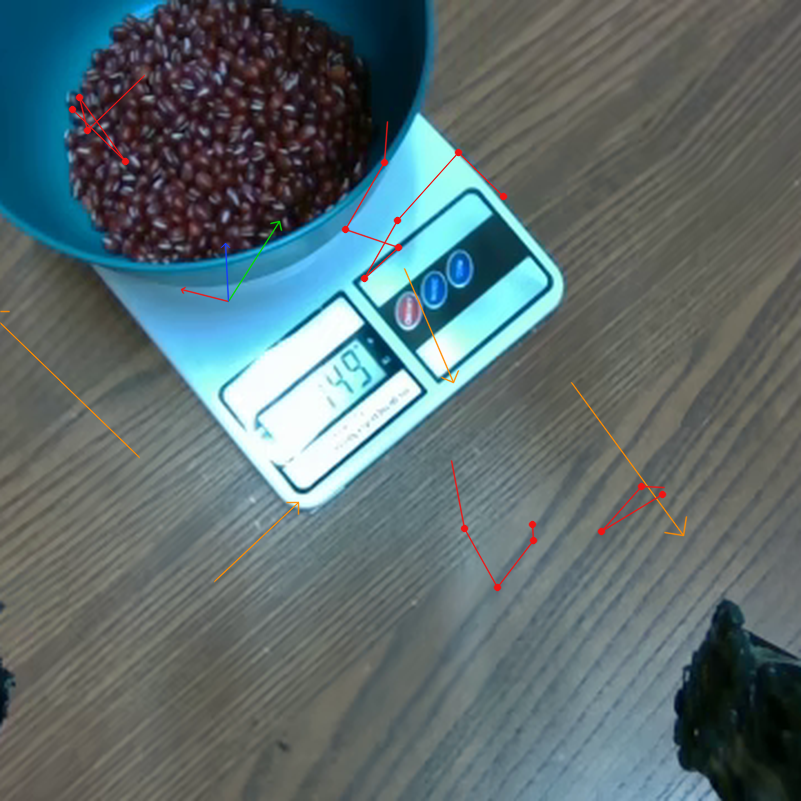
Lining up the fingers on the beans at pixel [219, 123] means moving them 5.2 cm to the left and 4.7 cm up.
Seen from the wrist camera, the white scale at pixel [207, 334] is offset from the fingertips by 6.1 cm to the left.
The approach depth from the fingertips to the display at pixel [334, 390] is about 19.9 cm.
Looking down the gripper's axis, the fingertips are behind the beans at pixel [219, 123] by 22.2 cm.
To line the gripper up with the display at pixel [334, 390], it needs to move 0.8 cm to the left.
